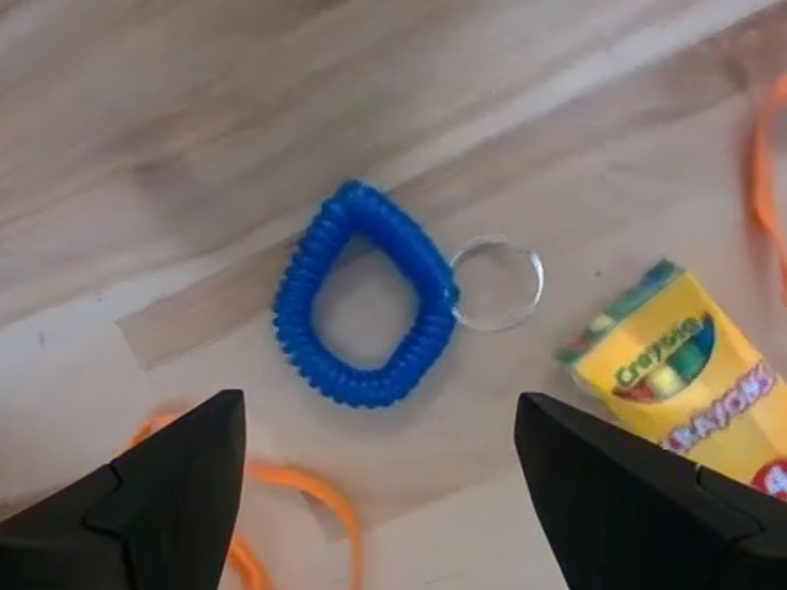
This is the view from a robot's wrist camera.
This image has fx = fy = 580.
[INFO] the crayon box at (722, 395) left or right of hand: Right
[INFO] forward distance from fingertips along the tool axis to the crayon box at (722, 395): 1.1 inches
